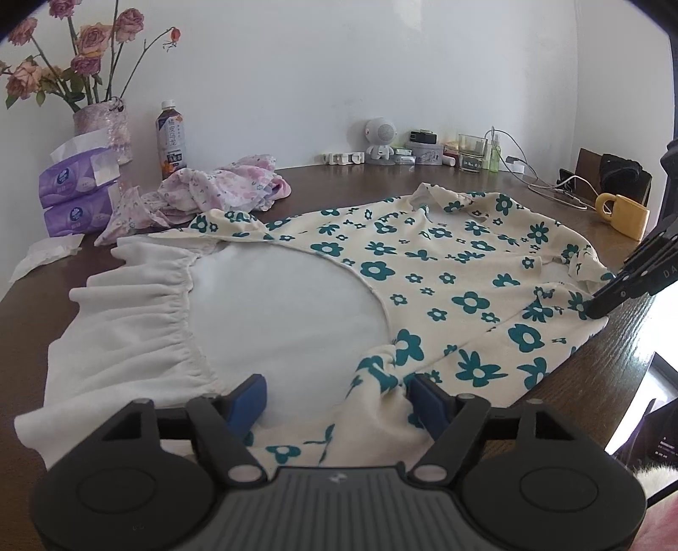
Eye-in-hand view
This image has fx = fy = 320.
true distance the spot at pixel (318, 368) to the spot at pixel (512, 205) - 14.6 in
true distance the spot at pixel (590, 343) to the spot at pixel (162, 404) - 11.8 in
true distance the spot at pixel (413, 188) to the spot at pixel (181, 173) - 16.3 in
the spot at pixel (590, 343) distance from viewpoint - 7.7 in
